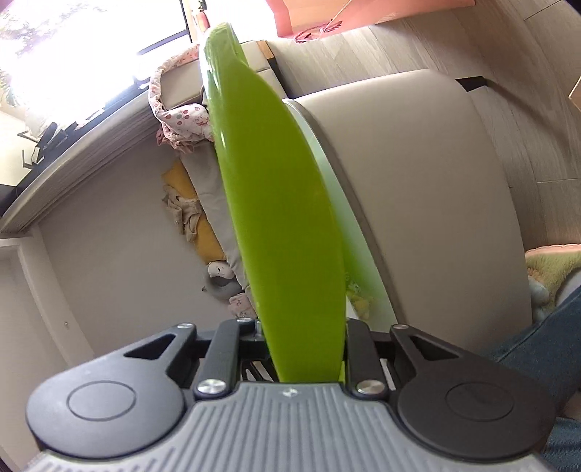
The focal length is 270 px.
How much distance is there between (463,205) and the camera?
0.910 feet

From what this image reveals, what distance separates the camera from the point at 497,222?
11.29 inches

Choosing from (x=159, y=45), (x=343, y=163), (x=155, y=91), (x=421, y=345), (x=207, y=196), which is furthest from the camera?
(x=159, y=45)

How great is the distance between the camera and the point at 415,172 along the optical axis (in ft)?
0.878

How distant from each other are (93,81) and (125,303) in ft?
9.171

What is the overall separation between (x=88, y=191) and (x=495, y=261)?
8.515 feet

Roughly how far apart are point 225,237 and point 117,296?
3.713 feet

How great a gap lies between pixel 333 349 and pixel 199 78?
1433mm

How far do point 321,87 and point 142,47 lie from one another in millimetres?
3276

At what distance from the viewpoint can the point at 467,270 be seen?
0.928 ft

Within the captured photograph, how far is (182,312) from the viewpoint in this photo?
2.022m

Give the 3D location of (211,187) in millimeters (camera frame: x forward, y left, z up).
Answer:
(1758, 542, 403)

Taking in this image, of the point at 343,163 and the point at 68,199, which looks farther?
the point at 68,199

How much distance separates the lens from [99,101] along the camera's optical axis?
2.446m

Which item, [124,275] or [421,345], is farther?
[124,275]

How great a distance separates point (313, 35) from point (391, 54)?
0.283m

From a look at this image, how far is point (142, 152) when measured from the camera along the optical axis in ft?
6.175

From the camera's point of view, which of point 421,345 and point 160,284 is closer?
point 421,345

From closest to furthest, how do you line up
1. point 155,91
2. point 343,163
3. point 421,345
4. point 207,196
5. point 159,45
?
1. point 421,345
2. point 343,163
3. point 155,91
4. point 207,196
5. point 159,45

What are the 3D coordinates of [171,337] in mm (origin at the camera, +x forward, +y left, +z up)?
(80, 40, -30)

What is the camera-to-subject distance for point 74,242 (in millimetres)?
1828

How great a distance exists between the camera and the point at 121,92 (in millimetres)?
2517

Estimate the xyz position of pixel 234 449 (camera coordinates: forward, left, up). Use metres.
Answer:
(0.039, 0.010, -0.037)
